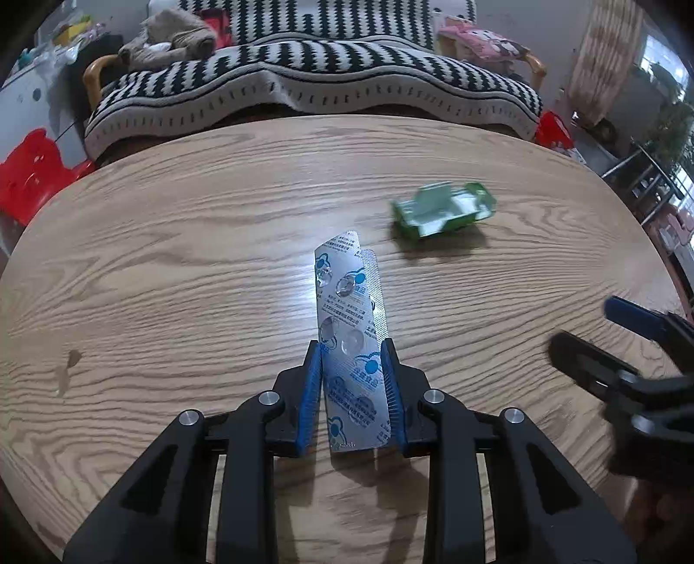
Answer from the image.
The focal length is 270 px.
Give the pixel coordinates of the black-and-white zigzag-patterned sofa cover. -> <312, 82>
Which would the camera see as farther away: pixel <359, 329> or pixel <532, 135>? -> Pixel <532, 135>.
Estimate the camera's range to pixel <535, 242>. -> 19.6cm.
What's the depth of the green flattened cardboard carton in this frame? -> 17.1cm.
